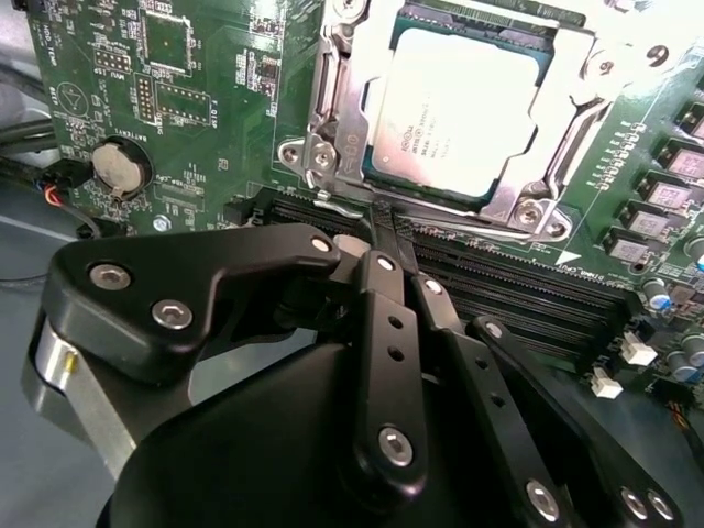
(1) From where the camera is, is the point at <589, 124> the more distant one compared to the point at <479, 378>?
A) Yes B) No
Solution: A
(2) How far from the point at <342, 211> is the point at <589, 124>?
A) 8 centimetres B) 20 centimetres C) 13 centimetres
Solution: A
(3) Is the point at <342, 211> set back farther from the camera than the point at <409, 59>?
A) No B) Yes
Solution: B
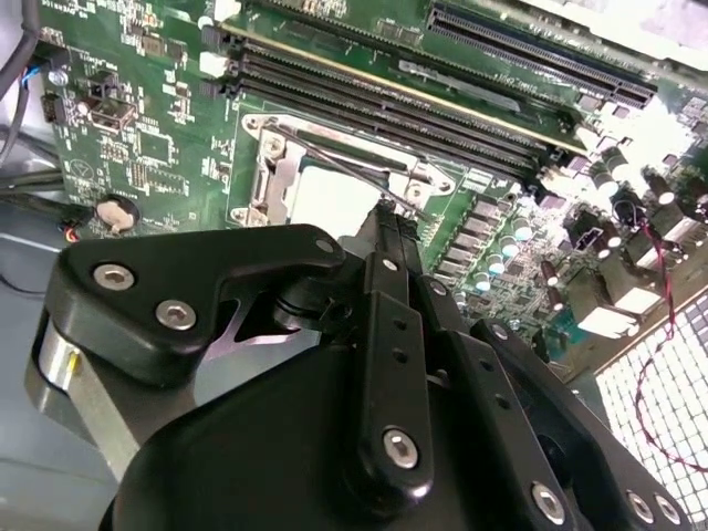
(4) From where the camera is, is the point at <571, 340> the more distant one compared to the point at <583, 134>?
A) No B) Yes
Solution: B
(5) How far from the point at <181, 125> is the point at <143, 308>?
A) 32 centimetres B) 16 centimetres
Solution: B
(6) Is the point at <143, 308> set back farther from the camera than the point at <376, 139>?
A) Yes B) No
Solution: B
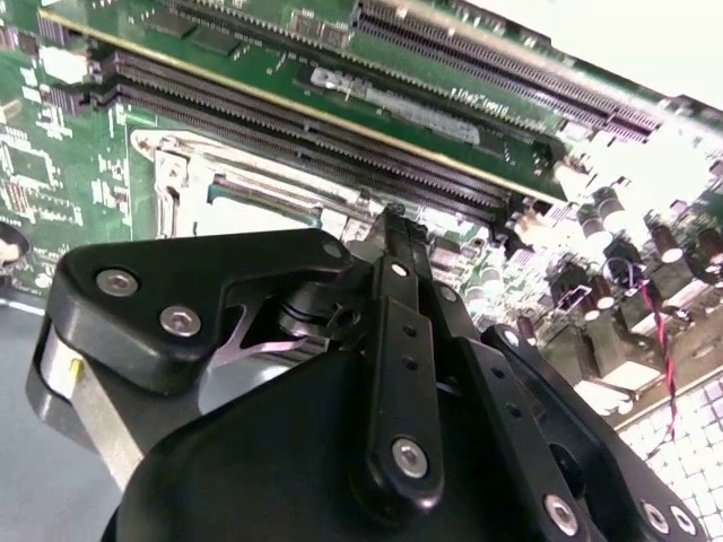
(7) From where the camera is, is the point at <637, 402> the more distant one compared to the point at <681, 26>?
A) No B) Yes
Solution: B
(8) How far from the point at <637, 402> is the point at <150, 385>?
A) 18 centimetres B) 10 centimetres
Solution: A
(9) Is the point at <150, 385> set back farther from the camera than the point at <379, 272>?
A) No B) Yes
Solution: A
